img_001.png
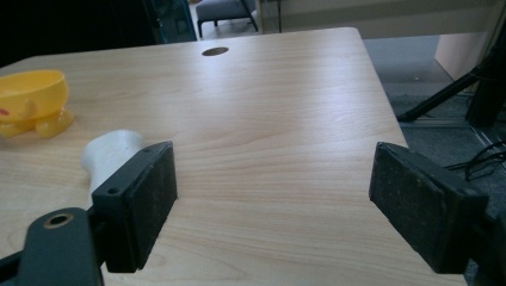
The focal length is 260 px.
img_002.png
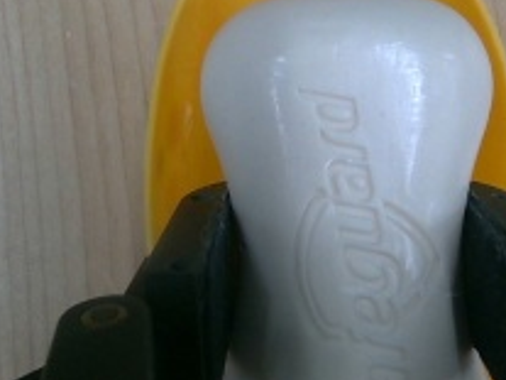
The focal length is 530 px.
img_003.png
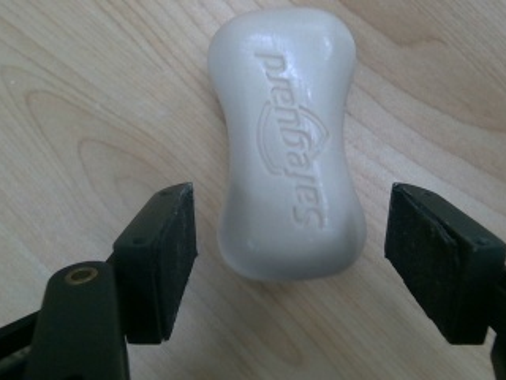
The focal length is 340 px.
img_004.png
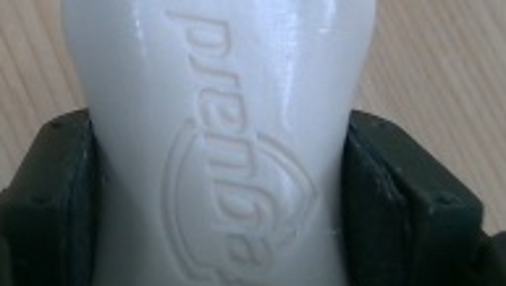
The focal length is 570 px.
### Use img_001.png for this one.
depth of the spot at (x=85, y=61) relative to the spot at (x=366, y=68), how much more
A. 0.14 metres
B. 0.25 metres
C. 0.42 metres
B. 0.25 metres

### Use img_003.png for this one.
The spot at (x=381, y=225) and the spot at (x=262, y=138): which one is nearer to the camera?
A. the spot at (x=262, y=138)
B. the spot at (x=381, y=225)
A. the spot at (x=262, y=138)

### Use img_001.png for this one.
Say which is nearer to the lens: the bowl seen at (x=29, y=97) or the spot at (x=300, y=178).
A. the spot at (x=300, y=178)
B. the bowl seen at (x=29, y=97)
A. the spot at (x=300, y=178)

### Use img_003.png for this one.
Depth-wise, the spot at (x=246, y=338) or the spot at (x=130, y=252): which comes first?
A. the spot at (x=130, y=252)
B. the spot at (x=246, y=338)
A. the spot at (x=130, y=252)

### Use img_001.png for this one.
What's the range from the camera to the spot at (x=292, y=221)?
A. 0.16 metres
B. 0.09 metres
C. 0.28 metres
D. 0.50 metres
A. 0.16 metres

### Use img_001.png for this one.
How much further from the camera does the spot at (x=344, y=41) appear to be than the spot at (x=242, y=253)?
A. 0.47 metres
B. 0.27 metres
B. 0.27 metres

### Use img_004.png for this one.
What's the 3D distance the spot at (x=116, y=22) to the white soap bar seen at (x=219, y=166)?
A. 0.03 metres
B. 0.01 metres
A. 0.03 metres

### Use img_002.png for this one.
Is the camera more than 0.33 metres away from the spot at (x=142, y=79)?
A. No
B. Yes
A. No

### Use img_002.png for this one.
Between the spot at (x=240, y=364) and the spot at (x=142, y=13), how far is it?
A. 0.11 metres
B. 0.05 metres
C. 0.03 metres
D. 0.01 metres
A. 0.11 metres

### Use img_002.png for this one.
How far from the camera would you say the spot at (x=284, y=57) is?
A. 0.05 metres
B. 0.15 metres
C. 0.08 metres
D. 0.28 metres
C. 0.08 metres

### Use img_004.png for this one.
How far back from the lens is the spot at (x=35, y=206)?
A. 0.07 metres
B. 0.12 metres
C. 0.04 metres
A. 0.07 metres

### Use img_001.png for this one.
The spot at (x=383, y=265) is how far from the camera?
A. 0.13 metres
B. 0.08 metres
A. 0.13 metres

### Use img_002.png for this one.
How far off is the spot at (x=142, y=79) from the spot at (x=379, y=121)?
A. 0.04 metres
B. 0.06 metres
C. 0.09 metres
C. 0.09 metres

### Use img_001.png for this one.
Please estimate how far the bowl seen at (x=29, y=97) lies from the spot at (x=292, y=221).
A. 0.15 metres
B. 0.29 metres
B. 0.29 metres

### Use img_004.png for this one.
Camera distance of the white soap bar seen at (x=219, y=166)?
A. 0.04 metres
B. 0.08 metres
B. 0.08 metres

